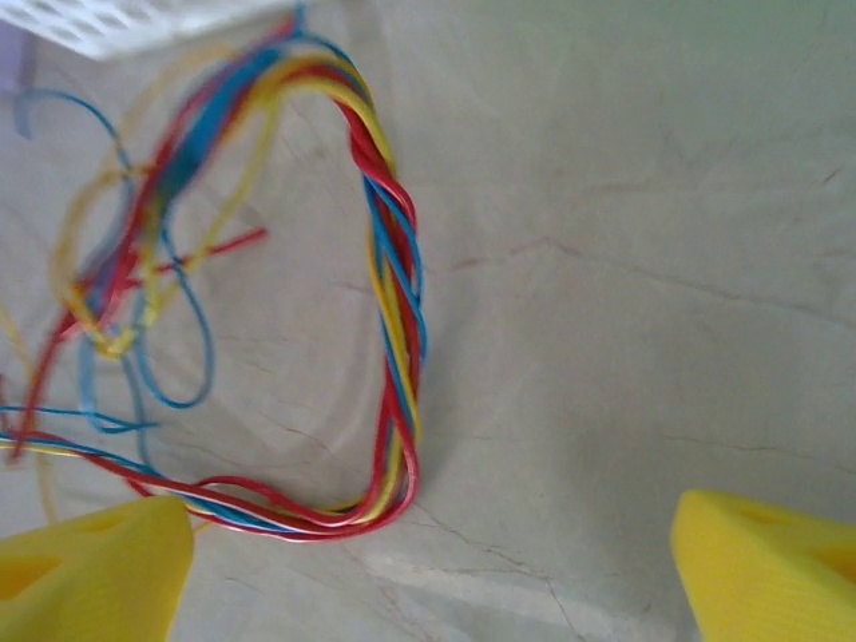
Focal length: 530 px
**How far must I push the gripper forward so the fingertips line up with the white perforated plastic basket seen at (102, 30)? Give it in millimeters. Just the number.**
159

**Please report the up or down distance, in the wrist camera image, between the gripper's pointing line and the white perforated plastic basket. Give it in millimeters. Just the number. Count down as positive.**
-85

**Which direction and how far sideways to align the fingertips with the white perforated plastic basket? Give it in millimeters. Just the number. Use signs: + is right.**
-124

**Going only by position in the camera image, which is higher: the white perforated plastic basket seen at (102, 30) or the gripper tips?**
the white perforated plastic basket seen at (102, 30)

